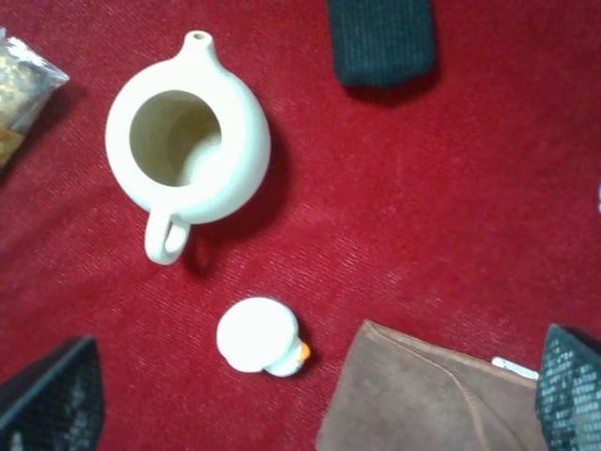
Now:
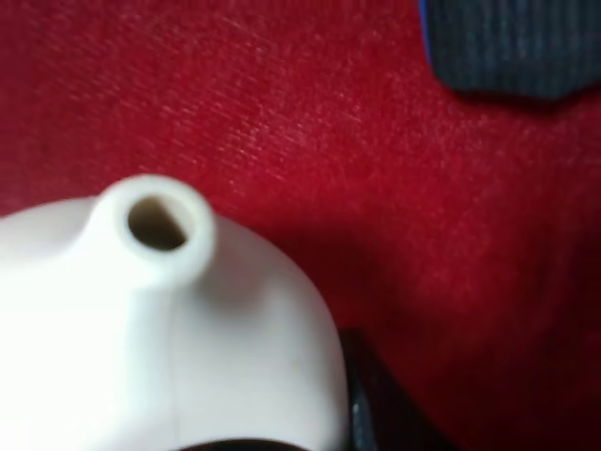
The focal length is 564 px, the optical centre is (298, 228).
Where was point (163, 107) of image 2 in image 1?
hidden
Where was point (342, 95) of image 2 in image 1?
[301, 90]
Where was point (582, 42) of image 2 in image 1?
[389, 63]
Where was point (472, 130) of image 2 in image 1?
[358, 111]
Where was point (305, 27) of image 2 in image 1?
[287, 59]
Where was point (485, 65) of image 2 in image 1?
[353, 70]
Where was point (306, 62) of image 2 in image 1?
[286, 74]
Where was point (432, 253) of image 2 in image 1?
[338, 169]
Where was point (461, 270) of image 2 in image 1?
[352, 179]
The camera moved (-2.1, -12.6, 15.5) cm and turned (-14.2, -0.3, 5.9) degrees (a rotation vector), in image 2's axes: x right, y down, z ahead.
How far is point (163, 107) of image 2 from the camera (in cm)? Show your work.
In image 1: hidden, so can't triangulate
Depth by eye ≈ 15.3 cm
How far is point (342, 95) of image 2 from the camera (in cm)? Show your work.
In image 1: (301, 90)
Lens distortion: small
With the camera's turn undone = (301, 90) rotated by (14.2, 0.3, -5.9) degrees = (281, -71)
Disparity in y = -71 − 95 = -166 px
Pixels from centre = -71 − 228 = -299 px
Depth = (focal length × move down − pixels from centre × move ahead) ÷ disparity = (564 × (-12.6) − (-299) × 15.5) ÷ (-166) = (-7106.4 − (-4634.5)) ÷ (-166) = -2471.9 ÷ (-166) = 14.9 cm
